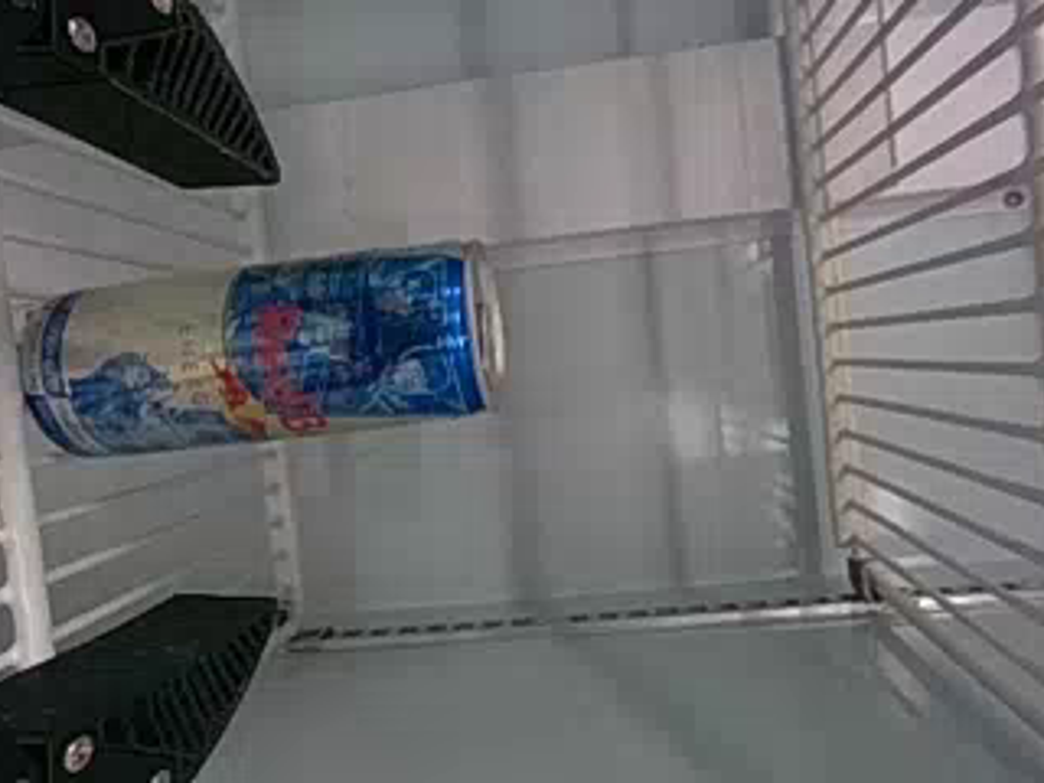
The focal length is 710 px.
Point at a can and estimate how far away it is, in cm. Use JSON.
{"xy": [344, 344], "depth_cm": 18.9}
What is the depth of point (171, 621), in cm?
15.2
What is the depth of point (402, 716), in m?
0.269
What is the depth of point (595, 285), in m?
0.363
